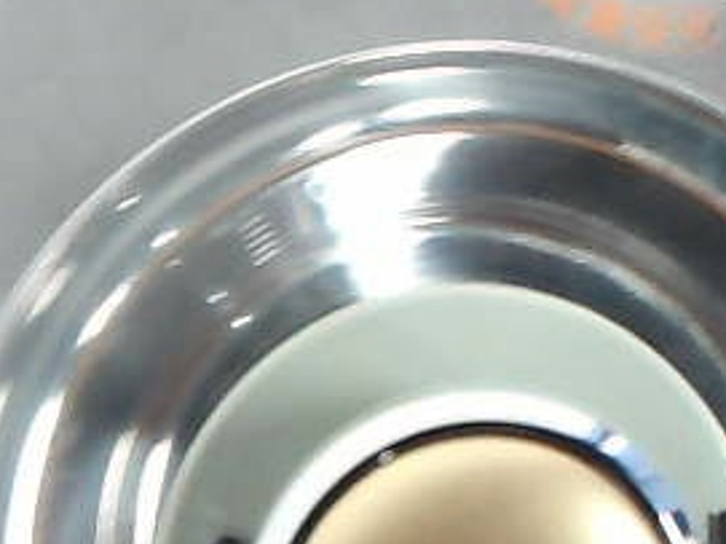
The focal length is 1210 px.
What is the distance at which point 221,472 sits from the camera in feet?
0.47

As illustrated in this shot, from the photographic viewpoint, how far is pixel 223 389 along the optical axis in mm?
217

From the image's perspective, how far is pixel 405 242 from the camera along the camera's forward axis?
20.7 centimetres

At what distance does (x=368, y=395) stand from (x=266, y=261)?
0.08 metres

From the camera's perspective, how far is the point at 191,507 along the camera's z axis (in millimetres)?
145

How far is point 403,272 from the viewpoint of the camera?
0.21 meters

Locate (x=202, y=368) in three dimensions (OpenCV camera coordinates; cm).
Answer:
(-2.9, 1.8, 22.6)

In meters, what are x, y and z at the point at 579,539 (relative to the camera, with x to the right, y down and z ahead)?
(0.020, 0.025, 0.112)

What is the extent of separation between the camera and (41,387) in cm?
22.2

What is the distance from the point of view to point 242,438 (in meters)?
0.14

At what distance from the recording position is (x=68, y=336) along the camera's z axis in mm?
221

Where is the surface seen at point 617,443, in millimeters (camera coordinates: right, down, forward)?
(25, 17, 116)

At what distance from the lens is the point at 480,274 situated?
209 millimetres
